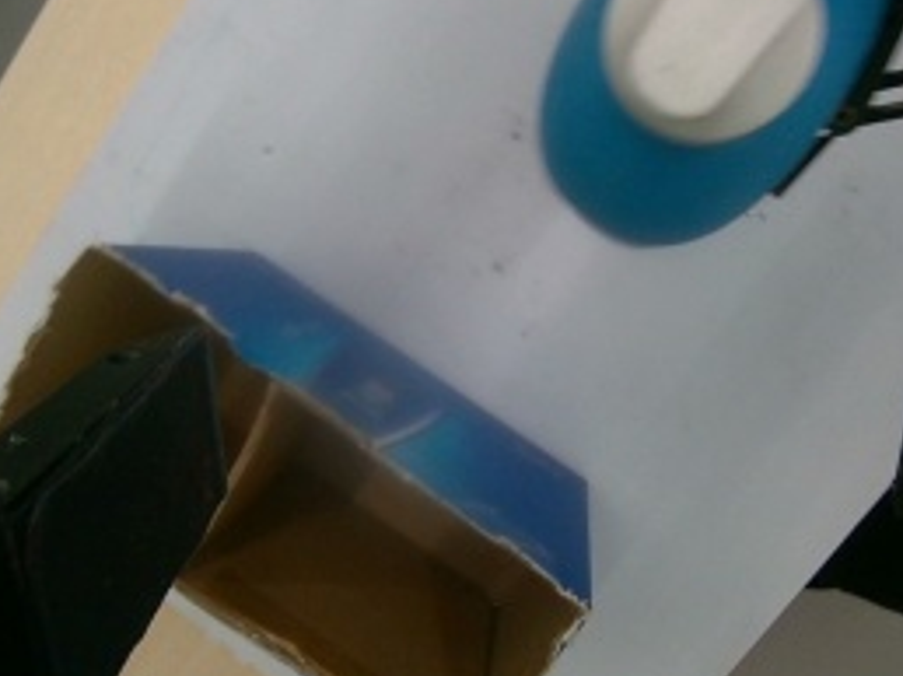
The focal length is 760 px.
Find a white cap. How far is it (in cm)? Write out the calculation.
Position in the image: (712, 19)
Endpoints: (607, 33), (824, 33)
Apparent span = 824 - 607 = 217 px
Physical span ≈ 3.3 cm
Depth = focal length · physical span / apparent span = 760 · 3.3 / 217 = 11.6 cm
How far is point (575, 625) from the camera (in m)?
0.298
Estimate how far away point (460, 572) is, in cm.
46.6
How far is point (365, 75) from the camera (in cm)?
45.1
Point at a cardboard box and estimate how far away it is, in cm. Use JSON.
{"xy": [390, 558], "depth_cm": 43.5}
